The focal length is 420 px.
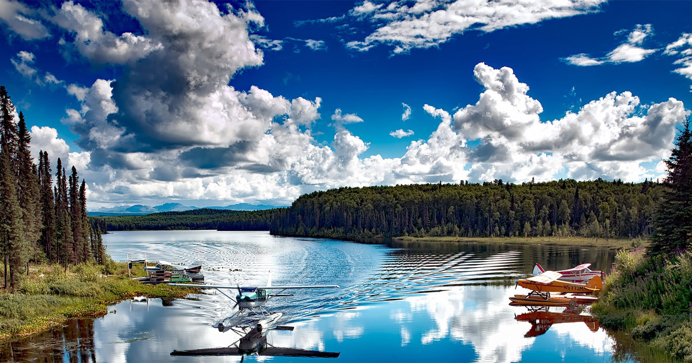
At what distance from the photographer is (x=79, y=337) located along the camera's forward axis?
77.8 ft

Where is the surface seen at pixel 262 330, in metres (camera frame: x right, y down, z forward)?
(-4.87, 8.71, 24.45)

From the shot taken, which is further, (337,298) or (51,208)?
(51,208)

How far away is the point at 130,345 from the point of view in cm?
2242

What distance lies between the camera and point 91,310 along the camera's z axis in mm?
30062

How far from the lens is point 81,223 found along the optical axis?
5950 centimetres

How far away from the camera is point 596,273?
37.3 meters

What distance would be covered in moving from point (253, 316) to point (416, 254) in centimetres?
5238

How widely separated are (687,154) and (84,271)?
48291 mm

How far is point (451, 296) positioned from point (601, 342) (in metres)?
14.6

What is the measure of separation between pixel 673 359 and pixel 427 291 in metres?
22.4

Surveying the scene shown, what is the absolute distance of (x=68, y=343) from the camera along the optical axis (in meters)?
22.5

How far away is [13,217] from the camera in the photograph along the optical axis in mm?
32312

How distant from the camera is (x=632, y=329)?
22.0 metres

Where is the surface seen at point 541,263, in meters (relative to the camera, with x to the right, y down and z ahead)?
(26.83, 11.18, 57.34)

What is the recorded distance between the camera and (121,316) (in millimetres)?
29484

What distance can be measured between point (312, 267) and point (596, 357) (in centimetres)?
4343

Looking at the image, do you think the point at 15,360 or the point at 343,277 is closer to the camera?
the point at 15,360

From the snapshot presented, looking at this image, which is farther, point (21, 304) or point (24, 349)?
point (21, 304)

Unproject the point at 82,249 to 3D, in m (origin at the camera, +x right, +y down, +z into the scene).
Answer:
(-35.94, 9.33, 57.12)

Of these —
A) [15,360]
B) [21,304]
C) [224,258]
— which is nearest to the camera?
[15,360]

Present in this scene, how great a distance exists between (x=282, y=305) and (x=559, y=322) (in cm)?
2063

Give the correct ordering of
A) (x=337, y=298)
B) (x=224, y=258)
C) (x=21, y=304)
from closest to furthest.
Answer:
1. (x=21, y=304)
2. (x=337, y=298)
3. (x=224, y=258)
